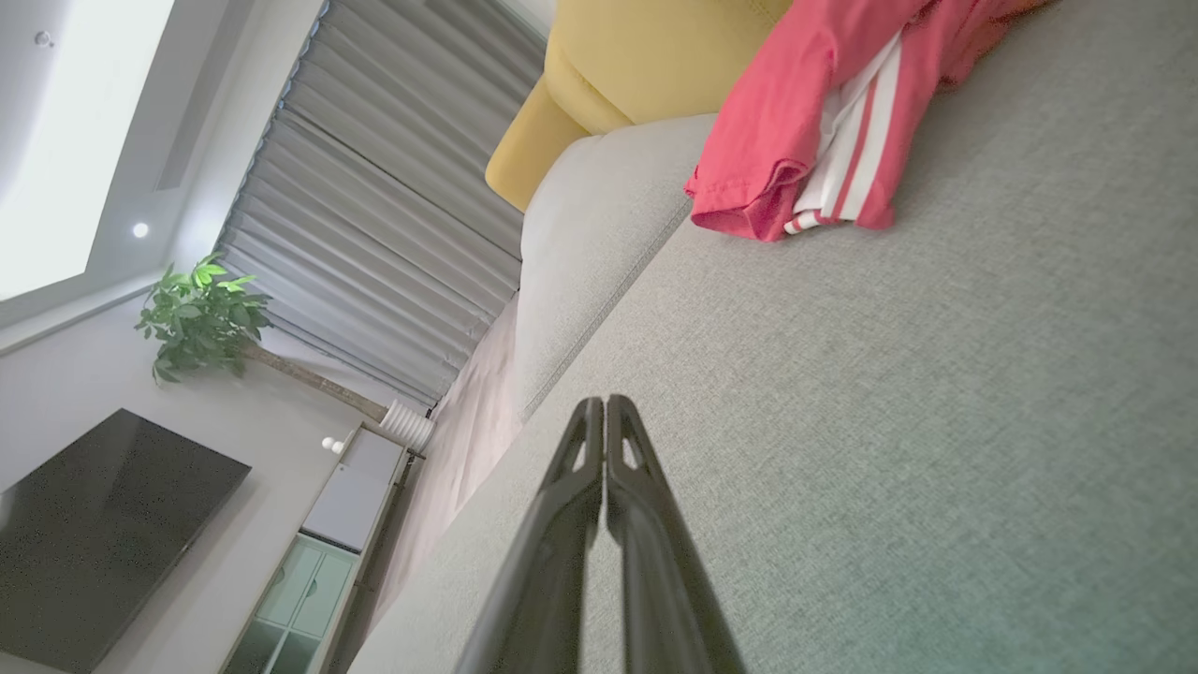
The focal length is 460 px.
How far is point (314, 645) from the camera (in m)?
1.881
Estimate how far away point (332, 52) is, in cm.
297.3
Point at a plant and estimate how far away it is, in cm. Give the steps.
Pixel: (201, 314)
Edge pixels: (197, 264), (208, 372)
Apparent size = √((208 − 197)² + (372 − 264)²) = 109 px
Physical size ≈ 70.1 cm
Distance = focal length × physical size / apparent size = 460 × 70.1 / 109 = 295.8 cm
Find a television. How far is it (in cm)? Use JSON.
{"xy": [94, 534], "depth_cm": 184.1}
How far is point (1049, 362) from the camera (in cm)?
12.8
